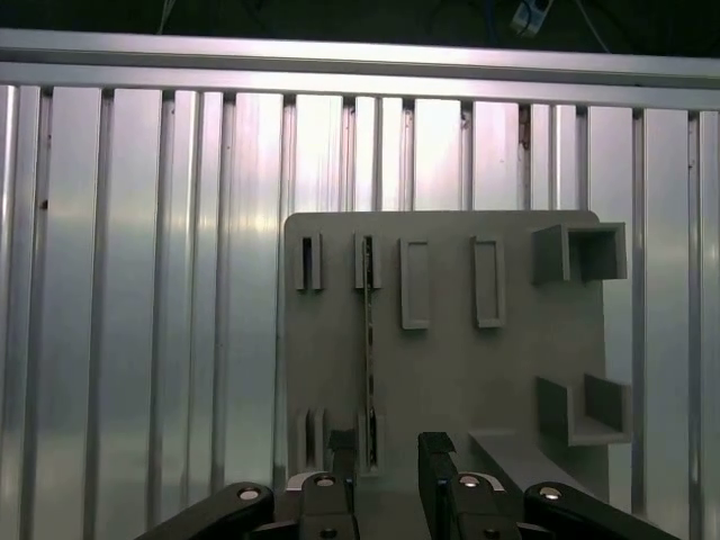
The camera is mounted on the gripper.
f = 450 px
<question>need distance the spot at pixel <604, 71> to the spot at pixel <361, 433>
I need it in cm. Number only.</question>
<answer>29.1</answer>
<question>The grey holder plate near <450, 372> — depth? I need it in cm. Number only.</question>
<answer>28.4</answer>
<question>Distance of the spot at pixel <275, 105> from the lens? I need it in cm. Number only.</question>
<answer>29.5</answer>
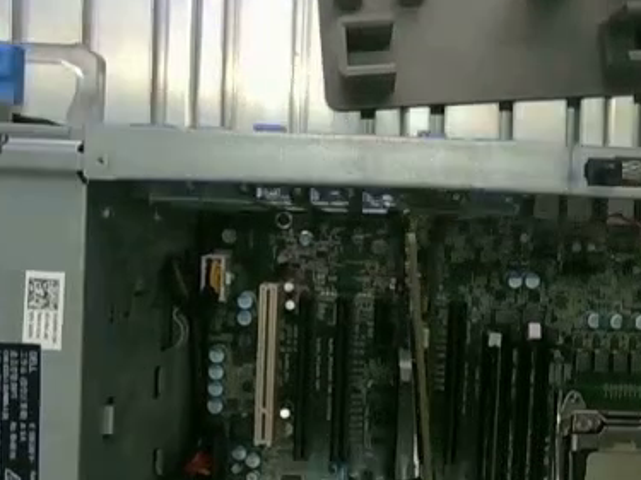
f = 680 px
<question>need distance the spot at pixel <330, 269> to the spot at pixel <513, 52>
I need it in cm. Number only.</question>
<answer>16.0</answer>
<question>The spot at pixel <460, 125> — depth? I need it in cm. Number only.</question>
<answer>38.4</answer>
<question>Distance of the spot at pixel <513, 52> from the lens? I need it in cm. Number only.</question>
<answer>37.6</answer>
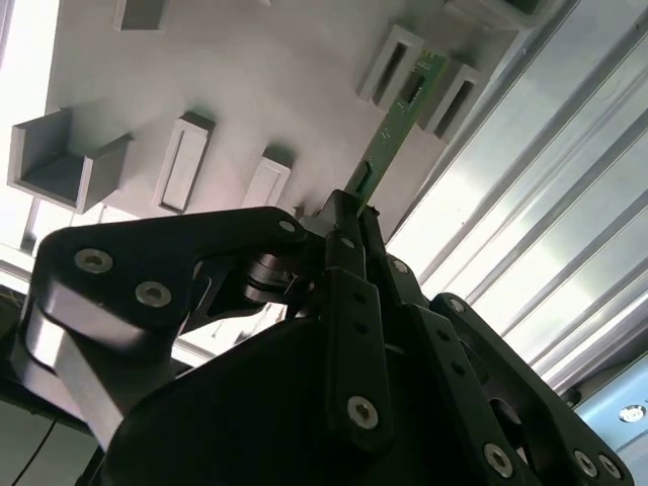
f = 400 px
<question>need distance the fixture plate near <253, 81> to the spot at pixel <385, 100>
I need it in cm. Number only.</question>
<answer>6.8</answer>
<question>The spot at pixel <640, 395> — depth? I need it in cm. Number only.</question>
<answer>27.3</answer>
<question>Distance of the spot at pixel <599, 361> from the lens? I need it in cm. Number only.</question>
<answer>30.2</answer>
